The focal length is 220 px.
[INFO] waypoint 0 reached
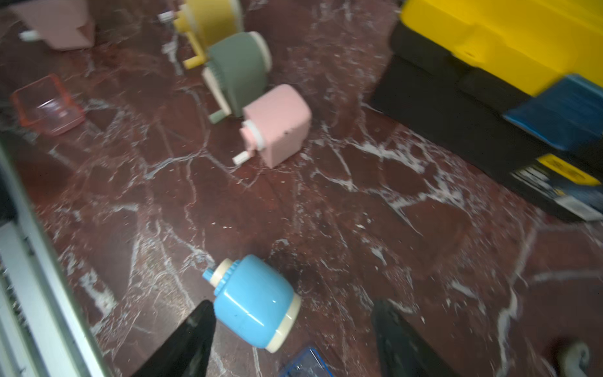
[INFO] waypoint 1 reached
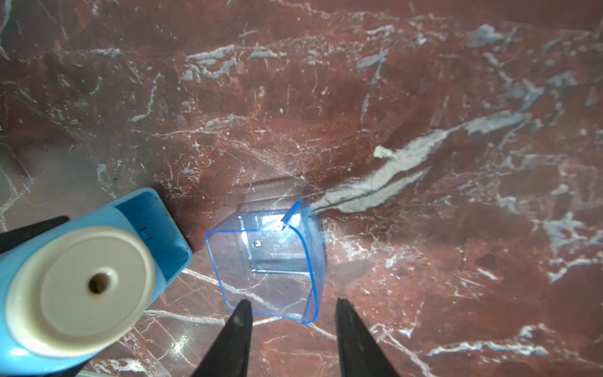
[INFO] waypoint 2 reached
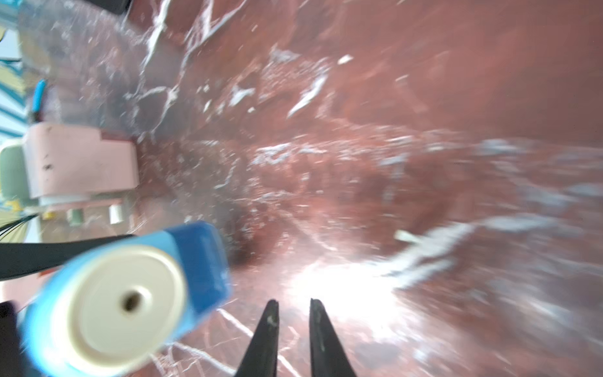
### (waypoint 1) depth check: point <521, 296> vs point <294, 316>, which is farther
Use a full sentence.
Between point <521, 296> and point <294, 316>, the greater distance from the camera belongs to point <294, 316>.

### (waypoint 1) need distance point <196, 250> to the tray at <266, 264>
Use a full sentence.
Between point <196, 250> and the tray at <266, 264>, the distance is 2 inches.

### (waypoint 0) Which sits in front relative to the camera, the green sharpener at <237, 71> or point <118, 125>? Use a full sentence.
Between the green sharpener at <237, 71> and point <118, 125>, the one more in the foreground is the green sharpener at <237, 71>.

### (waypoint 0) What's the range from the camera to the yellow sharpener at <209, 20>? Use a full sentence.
The range from the camera to the yellow sharpener at <209, 20> is 11 inches.

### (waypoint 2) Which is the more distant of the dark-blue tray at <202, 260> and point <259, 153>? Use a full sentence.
Of the dark-blue tray at <202, 260> and point <259, 153>, the one sitting further away is point <259, 153>.

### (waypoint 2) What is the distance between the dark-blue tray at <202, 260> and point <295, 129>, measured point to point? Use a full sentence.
Measured in 3D, the distance from the dark-blue tray at <202, 260> to point <295, 129> is 4 inches.

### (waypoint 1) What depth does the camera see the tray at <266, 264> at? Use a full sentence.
In camera coordinates, the tray at <266, 264> has a depth of 6 inches.

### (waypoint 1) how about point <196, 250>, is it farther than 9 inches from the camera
Nope.

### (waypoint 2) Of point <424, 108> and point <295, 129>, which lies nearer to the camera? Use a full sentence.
Of point <424, 108> and point <295, 129>, the lower depth value goes to point <424, 108>.

